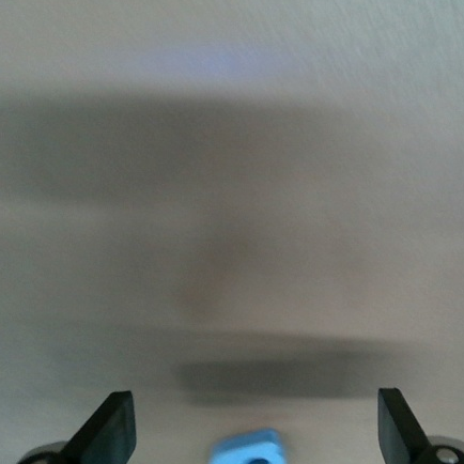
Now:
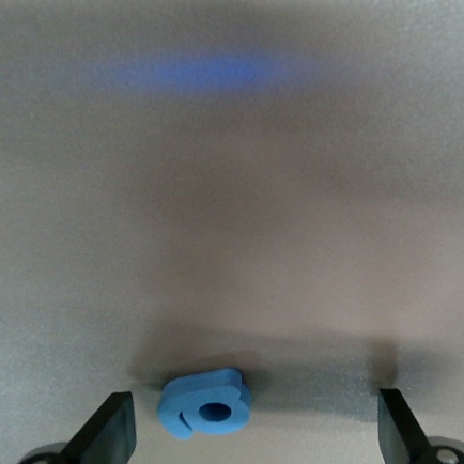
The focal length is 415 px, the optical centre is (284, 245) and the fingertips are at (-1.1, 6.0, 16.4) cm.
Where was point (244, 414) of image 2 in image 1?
out of view
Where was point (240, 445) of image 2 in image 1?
out of view
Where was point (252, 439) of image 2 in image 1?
out of view
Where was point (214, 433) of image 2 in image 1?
out of view
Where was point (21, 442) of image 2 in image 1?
out of view
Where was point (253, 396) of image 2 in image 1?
[288, 450]
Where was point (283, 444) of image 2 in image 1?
out of view
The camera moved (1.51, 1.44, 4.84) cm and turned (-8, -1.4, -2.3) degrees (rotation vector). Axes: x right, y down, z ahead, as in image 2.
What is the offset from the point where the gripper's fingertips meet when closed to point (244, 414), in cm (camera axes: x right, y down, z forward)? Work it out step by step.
Same point in image 1: out of view, so can't triangulate
Estimated depth ≈ 13.9 cm
Right of the camera = (x - centre x) × depth / focal length = (244 - 284) × 13.9 / 415 = -1.3 cm
Down from the camera = (y - centre y) × depth / focal length = (414 - 245) × 13.9 / 415 = 5.7 cm
From the fingertips = (right, down, depth) - fingertips = (-1.3, 5.7, 13.9) - (-1.1, 6.0, 16.4) = (-0.2, -0.3, -2.5) cm
Would the fingertips close on that exact spot? yes
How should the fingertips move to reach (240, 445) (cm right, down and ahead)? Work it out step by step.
Same point in image 1: out of view, so can't triangulate
Estimated depth ≈ 16.1 cm
Right of the camera = (x - centre x) × depth / focal length = (240 - 284) × 16.1 / 415 = -1.7 cm
Down from the camera = (y - centre y) × depth / focal length = (445 - 245) × 16.1 / 415 = 7.8 cm
From the fingertips = (right, down, depth) - fingertips = (-1.7, 7.8, 16.1) - (-1.1, 6.0, 16.4) = (-0.6, 1.8, -0.3) cm
Would the fingertips close on that exact spot? maybe
